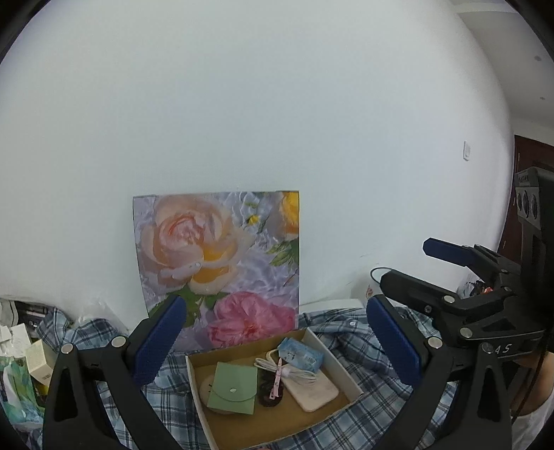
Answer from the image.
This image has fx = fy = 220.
Could you estimate how far the point at (398, 76) is from the camera? -> 45.0cm
what is distance of the point at (348, 105) to the camera -> 41.8cm
From this vantage point, how far off is the point at (446, 164)? -> 65.0cm
Distance of the open cardboard box located at (337, 374) from the lens? -> 30.6cm
At what distance from the camera does the point at (231, 89) appear? -> 32.2cm
Tell me the distance from the viewpoint to the point at (456, 271). -> 99.9cm
